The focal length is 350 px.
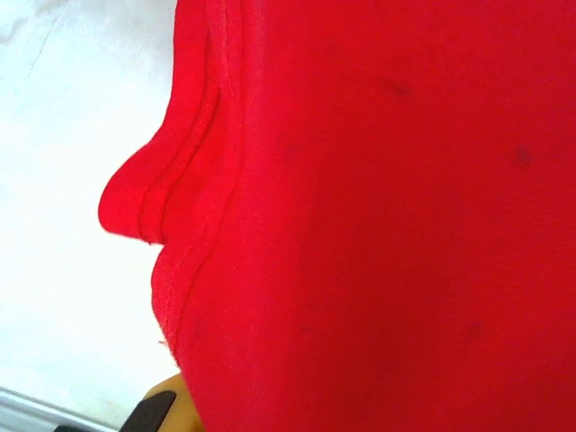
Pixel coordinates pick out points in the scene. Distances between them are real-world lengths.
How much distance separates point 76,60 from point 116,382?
195 millimetres

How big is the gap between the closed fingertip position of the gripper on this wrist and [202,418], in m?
0.04

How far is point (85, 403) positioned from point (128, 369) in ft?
0.19

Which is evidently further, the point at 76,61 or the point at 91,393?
the point at 91,393

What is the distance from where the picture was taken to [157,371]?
217 mm

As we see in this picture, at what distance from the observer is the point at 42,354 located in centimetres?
23.0

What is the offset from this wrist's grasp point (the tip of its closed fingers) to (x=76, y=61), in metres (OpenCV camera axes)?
(-0.085, -0.099, 0.051)

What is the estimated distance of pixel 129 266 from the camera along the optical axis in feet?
0.61

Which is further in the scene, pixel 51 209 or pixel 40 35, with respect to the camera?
pixel 51 209

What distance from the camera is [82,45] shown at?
0.460 feet

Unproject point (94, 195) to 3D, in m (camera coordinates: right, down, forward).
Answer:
(-0.091, -0.010, 0.170)

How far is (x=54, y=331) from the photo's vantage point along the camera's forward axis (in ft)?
0.72

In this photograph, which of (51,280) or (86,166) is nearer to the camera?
(86,166)

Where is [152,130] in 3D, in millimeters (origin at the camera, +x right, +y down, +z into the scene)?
(-56, -37, 150)

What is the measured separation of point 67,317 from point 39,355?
50 millimetres

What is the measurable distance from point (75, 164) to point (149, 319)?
92 millimetres

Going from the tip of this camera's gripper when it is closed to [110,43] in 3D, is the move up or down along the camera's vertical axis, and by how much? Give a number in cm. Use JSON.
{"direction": "up", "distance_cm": 10.4}

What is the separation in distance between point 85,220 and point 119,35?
9.0 centimetres

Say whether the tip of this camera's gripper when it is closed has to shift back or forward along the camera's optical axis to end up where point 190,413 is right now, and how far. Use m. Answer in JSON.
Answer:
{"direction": "back", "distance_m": 0.036}

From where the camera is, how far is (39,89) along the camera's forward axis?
15.1cm

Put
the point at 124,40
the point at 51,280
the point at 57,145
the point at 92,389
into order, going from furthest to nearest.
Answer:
the point at 92,389
the point at 51,280
the point at 57,145
the point at 124,40

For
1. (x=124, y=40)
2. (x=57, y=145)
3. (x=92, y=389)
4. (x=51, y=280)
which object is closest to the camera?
(x=124, y=40)

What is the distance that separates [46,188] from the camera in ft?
0.57

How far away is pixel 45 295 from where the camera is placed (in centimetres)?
20.6

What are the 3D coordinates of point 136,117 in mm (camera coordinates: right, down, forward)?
(-62, -42, 149)

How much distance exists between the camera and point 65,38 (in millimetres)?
140
